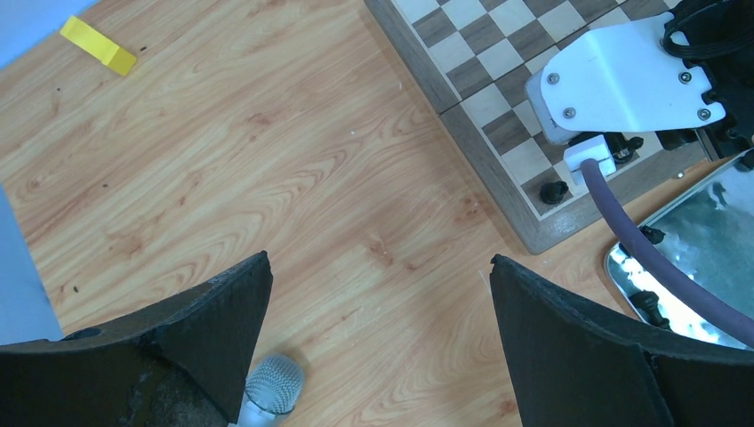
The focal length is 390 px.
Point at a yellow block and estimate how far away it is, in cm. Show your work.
Location: (76, 31)
Edge pixels: (65, 24), (130, 67)
Apparent size = √((130 - 65)² + (67 - 24)²) = 78 px
True size ≈ 8.2 cm
Distance from the camera = focal length · true size / apparent size = 390 · 8.2 / 78 = 41.0 cm
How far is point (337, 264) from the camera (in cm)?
35.7
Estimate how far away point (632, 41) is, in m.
0.18
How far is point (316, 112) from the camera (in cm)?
38.0
